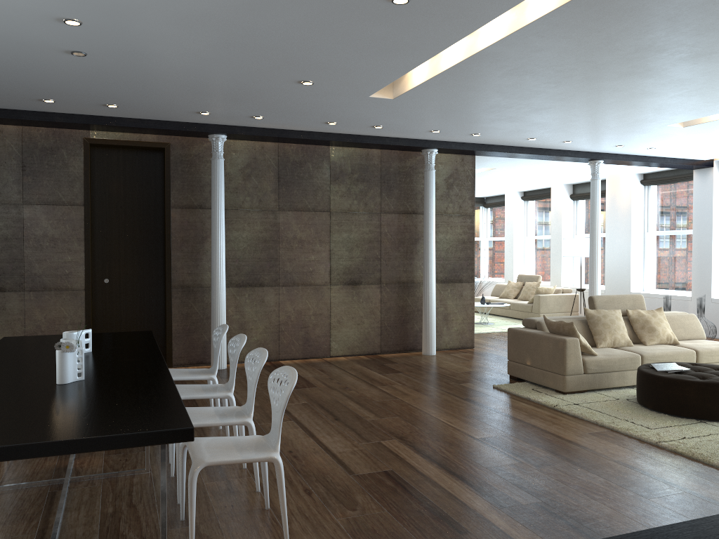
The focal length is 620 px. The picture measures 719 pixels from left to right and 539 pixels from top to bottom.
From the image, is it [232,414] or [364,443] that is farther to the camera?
[364,443]

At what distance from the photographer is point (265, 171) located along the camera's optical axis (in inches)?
322

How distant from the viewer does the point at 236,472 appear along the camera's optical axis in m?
4.10

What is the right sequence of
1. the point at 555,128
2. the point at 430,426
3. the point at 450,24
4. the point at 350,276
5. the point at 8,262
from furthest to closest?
1. the point at 350,276
2. the point at 555,128
3. the point at 8,262
4. the point at 430,426
5. the point at 450,24

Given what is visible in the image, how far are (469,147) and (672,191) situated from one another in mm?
5262

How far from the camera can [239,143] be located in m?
8.04

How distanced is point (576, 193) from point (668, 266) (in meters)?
2.97

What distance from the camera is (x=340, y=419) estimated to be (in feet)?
17.8

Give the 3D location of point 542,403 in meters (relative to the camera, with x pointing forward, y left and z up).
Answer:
(5.93, -1.74, -1.28)

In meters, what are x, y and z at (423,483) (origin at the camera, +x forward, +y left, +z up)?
(3.92, -0.40, -1.34)

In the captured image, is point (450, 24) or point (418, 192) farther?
point (418, 192)

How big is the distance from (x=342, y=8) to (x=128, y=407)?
106 inches

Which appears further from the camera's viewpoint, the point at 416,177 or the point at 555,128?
the point at 416,177

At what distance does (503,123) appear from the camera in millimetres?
7484

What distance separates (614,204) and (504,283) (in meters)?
3.37

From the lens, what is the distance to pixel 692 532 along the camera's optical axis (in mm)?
1149

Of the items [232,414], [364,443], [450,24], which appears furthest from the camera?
[364,443]

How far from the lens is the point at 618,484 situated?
3894 mm

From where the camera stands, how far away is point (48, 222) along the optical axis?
727cm

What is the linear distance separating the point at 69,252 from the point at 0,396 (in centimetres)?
462

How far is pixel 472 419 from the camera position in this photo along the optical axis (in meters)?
5.41

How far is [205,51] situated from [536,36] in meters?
2.47

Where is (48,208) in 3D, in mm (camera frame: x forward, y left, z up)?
(7260, 3631, 708)
